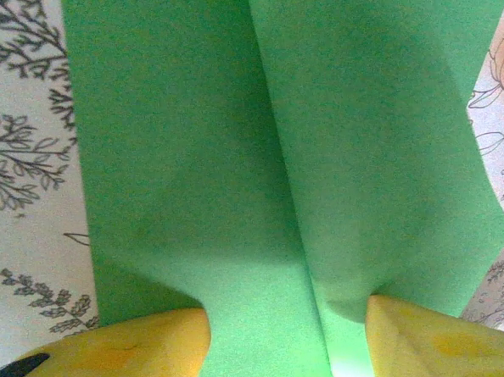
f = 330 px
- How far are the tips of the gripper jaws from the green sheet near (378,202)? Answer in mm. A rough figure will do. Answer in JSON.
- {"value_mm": 42}
